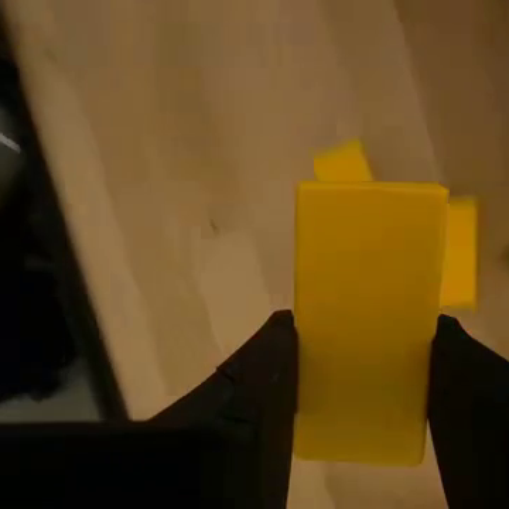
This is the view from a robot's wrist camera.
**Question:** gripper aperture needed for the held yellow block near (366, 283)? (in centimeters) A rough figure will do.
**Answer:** Around 3 centimeters

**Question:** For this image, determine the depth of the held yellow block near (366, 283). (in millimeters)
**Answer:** Around 92 millimeters

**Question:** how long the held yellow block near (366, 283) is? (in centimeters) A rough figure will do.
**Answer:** Around 6 centimeters

